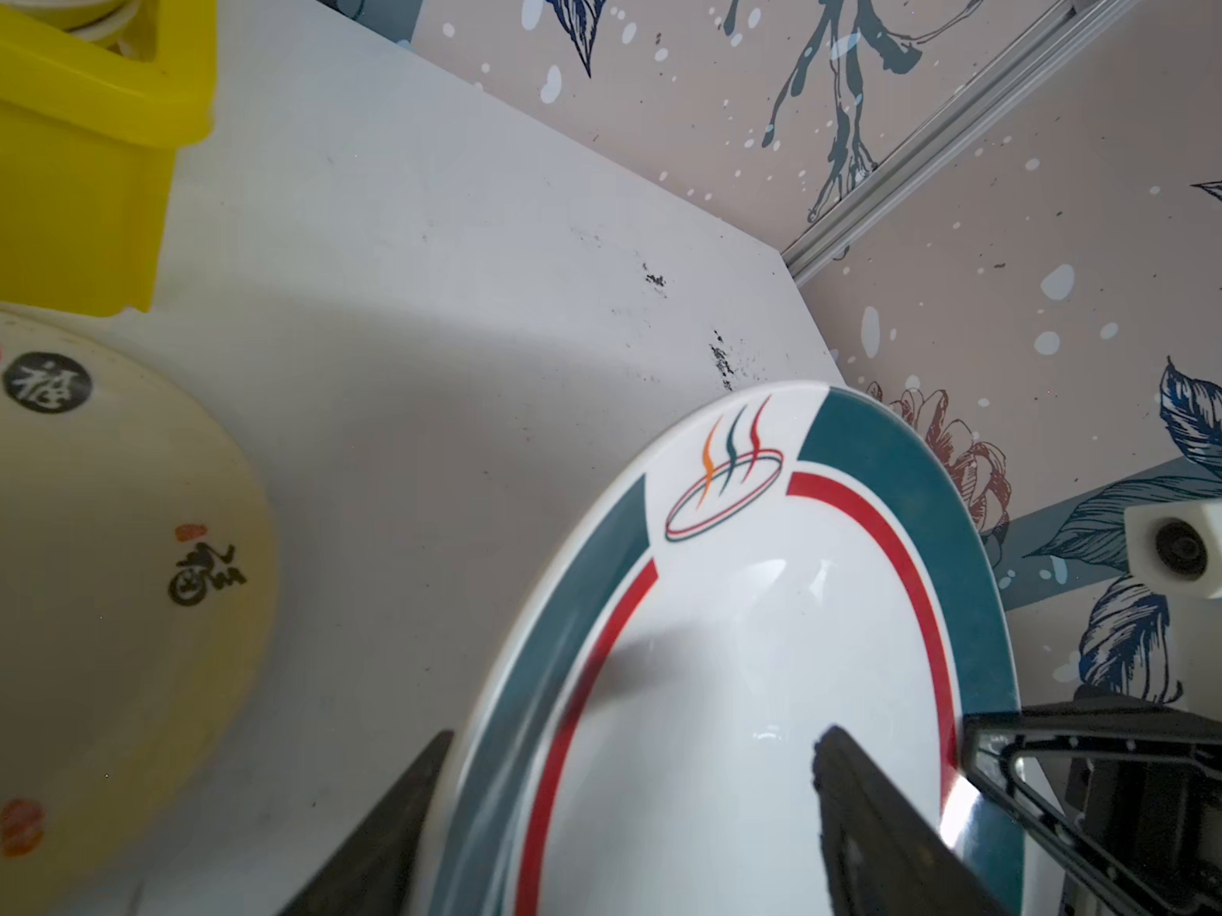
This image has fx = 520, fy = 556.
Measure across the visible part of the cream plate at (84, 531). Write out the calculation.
Physical span ≈ 13.4 cm
Edge pixels: (86, 340), (86, 871)
Apparent span = 871 - 340 = 531 px
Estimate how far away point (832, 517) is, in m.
0.150
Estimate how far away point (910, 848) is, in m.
0.067
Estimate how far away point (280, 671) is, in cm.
16.8
